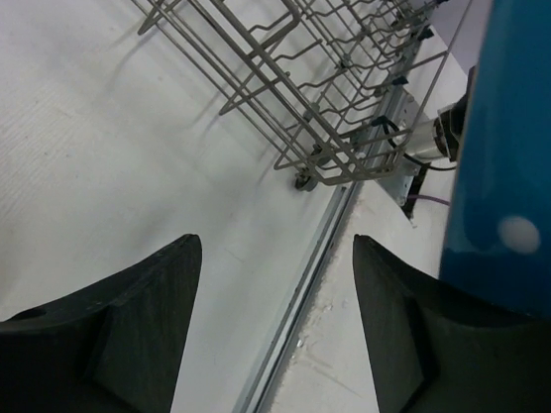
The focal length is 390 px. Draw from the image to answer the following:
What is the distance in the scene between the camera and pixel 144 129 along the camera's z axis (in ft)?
1.310

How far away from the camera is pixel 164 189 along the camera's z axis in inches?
15.91

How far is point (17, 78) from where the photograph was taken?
1.116 ft

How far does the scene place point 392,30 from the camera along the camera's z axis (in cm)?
64.2

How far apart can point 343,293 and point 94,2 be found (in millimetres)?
446

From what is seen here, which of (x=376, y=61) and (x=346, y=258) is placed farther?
(x=376, y=61)

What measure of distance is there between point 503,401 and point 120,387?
0.072 metres

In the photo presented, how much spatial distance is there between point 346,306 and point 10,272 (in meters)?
0.385

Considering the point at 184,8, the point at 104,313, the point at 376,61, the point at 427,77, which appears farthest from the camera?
the point at 427,77

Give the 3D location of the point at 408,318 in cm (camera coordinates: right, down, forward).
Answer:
(2.9, 2.4, 8.3)

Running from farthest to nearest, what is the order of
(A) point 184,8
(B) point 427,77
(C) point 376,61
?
(B) point 427,77
(C) point 376,61
(A) point 184,8

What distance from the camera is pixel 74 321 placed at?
69mm

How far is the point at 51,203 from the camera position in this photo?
0.344 m

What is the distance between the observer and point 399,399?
0.090 m

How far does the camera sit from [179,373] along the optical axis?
39.0cm

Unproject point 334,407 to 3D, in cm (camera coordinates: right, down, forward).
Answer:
(7.6, 25.9, 49.6)

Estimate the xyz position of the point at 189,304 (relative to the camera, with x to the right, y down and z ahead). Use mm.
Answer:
(-30, 34, 136)

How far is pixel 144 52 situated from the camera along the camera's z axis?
16.11 inches

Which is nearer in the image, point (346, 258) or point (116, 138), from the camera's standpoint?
point (116, 138)

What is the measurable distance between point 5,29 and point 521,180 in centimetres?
41.1

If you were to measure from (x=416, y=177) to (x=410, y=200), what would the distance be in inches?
1.64

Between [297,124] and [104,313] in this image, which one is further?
[297,124]

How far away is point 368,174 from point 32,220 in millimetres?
307
